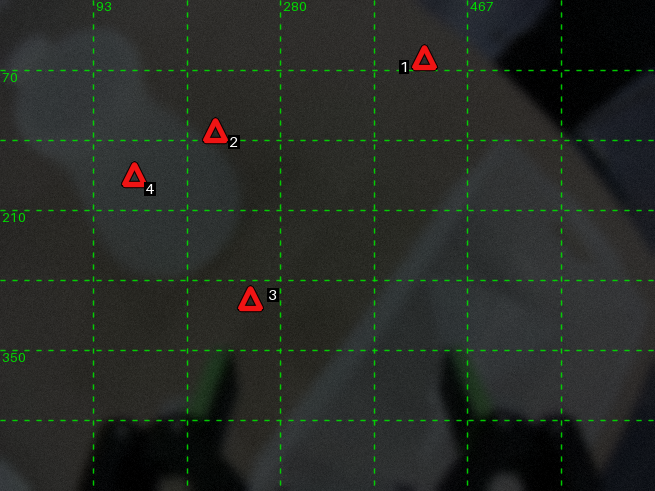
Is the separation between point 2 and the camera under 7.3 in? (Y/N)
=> N
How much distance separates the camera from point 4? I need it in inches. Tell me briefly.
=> Approximately 5.0 in.
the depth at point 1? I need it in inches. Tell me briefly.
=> Around 12.2 in.
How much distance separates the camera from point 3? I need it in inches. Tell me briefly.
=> 10.0 in from the camera.
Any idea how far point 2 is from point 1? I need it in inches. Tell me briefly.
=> Just about 8.0 in.
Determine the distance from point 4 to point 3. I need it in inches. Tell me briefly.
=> Roughly 5.6 in in a straight line.
